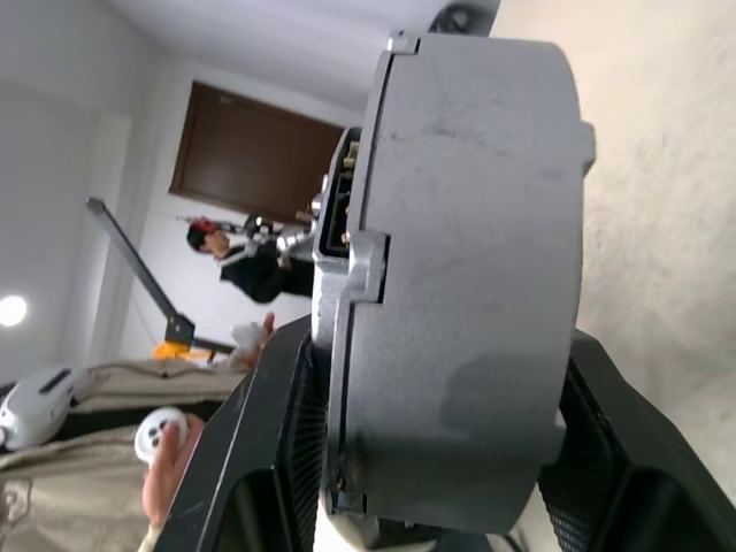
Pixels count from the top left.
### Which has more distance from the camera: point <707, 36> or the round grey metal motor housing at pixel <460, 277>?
Point <707, 36>.

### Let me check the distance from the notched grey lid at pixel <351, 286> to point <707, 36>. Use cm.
27.9 cm.

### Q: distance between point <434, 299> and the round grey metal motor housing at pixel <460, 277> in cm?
0.5 cm.

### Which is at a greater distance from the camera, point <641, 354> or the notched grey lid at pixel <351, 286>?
Point <641, 354>.

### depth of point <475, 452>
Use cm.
6.5 cm.

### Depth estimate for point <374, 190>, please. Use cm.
6.9 cm.

